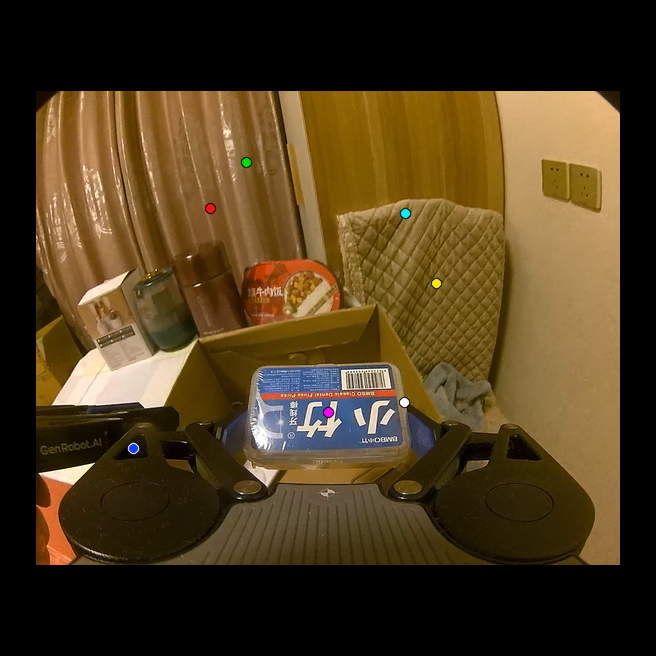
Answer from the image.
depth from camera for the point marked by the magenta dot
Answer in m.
Approx. 0.119 meters
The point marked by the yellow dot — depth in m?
Approx. 0.573 meters
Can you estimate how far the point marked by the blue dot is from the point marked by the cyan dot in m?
Approx. 0.577 meters
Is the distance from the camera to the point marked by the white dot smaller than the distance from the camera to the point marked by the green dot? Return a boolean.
True
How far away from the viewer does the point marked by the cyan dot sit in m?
Approx. 0.504 meters
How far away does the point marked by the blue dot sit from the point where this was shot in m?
Approx. 0.068 meters
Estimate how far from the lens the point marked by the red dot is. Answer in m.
Approx. 1.144 meters
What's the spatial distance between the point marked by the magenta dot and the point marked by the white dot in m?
Approx. 0.035 meters
